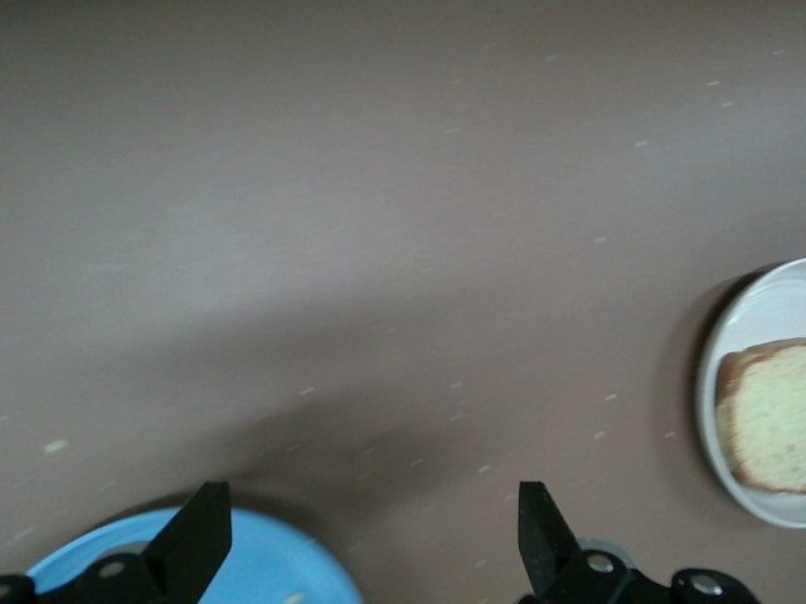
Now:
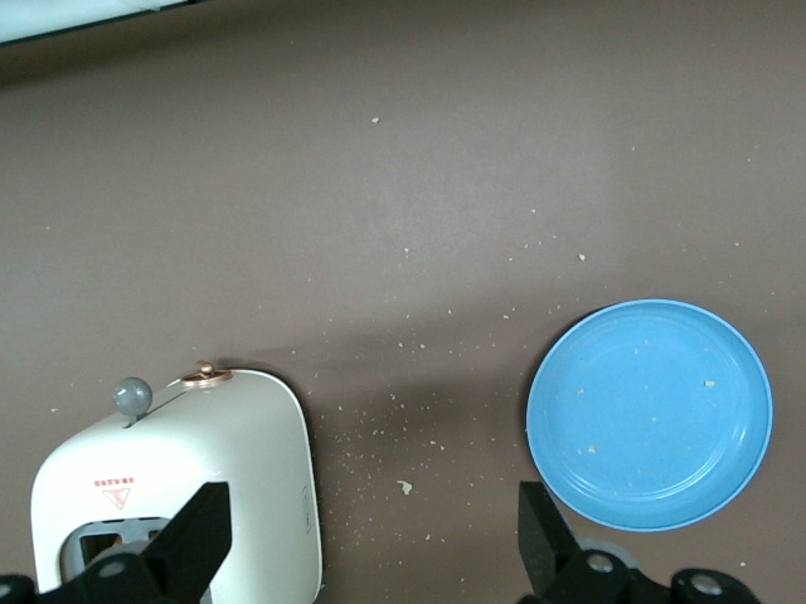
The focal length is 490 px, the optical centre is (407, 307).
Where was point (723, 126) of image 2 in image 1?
[262, 230]
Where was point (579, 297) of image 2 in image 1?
[70, 509]
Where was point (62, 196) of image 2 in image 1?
out of view
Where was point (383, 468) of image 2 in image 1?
out of view
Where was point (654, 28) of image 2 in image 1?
[133, 91]
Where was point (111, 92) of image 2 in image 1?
out of view
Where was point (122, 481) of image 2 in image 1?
out of view
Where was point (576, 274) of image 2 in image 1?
[57, 475]
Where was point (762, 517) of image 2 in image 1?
out of view
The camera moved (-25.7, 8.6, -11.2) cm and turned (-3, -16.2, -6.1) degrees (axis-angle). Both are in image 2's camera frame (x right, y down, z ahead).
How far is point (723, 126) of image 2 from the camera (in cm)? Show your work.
Match in image 1: (262, 230)
Lens distortion: small
Corrected for the turn = (262, 230) rotated by (3, 16.2, 6.1) degrees = (414, 200)
Shift in x = 414 - 723 = -309 px
Pixels from centre = 414 - 407 = 7 px
Depth = (focal length * move right - pixels from centre * move ahead) / shift = (490 * (-25.7) - 7 * (-11.2)) / (-309) = (-12593 - (-78.4)) / (-309) = -12514.6 / (-309) = 40.5 cm
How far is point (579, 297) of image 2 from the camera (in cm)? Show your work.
Match in image 1: (70, 509)
Lens distortion: small
Corrected for the turn = (70, 509) rotated by (3, 16.2, 6.1) degrees = (234, 430)
Shift in x = 234 - 579 = -345 px
Pixels from centre = 234 - 407 = -173 px
Depth = (focal length * move right - pixels from centre * move ahead) / shift = (490 * (-25.7) - (-173) * (-11.2)) / (-345) = (-12593 - 1937.6) / (-345) = -14530.6 / (-345) = 42.1 cm
